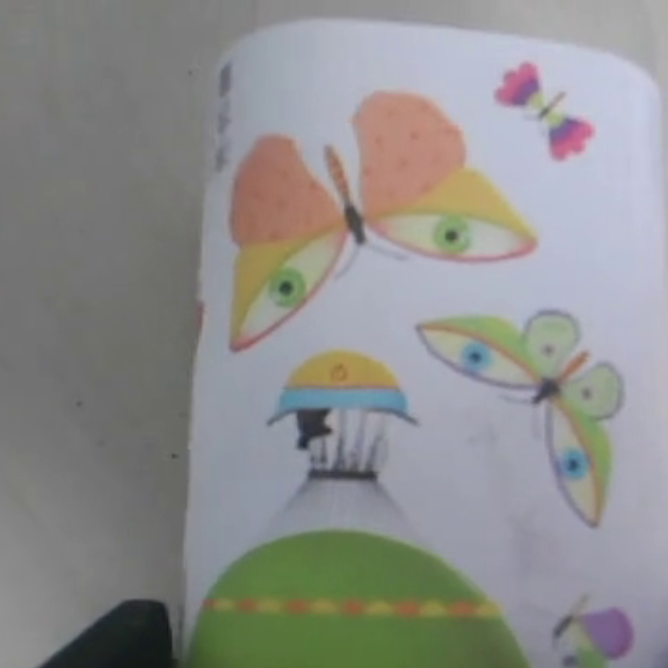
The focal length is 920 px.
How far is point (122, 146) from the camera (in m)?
0.175
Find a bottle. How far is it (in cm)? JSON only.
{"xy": [427, 375], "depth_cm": 10.7}
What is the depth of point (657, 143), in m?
0.124
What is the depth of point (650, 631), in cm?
10.5
